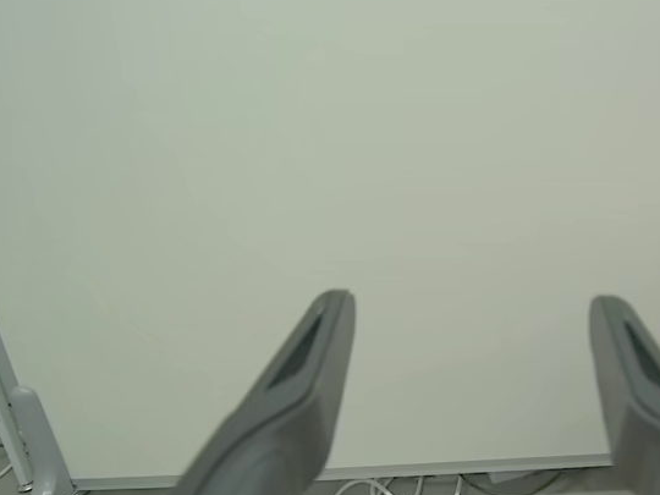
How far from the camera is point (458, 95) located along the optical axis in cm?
68.5

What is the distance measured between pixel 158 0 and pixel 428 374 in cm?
55.5

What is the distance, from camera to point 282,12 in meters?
0.718

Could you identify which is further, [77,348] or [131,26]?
[77,348]

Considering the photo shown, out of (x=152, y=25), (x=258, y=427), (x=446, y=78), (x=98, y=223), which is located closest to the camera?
(x=258, y=427)

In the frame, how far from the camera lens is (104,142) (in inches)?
32.73

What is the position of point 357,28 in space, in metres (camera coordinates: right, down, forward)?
(0.032, -0.245, 0.699)

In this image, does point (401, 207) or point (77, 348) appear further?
point (77, 348)

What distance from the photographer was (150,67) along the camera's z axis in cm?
78.4

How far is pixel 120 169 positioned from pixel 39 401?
40.0 centimetres

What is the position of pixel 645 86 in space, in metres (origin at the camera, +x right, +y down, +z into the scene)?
(0.347, -0.183, 0.620)

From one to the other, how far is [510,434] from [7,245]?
728mm

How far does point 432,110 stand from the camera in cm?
70.0

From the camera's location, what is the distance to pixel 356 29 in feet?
2.294

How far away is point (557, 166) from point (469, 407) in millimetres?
351

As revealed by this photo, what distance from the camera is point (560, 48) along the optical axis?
63.7 centimetres

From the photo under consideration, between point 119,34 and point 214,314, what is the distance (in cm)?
35.9

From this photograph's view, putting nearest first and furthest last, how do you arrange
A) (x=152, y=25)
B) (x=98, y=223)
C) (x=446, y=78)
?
(x=446, y=78)
(x=152, y=25)
(x=98, y=223)

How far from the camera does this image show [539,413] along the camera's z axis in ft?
2.544

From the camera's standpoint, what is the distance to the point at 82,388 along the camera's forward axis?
96.6 cm

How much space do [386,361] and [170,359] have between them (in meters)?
0.307

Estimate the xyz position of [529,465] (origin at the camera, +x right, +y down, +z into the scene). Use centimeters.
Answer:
(27.7, 31.1, 80.1)

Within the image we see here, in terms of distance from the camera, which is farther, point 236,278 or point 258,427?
point 236,278
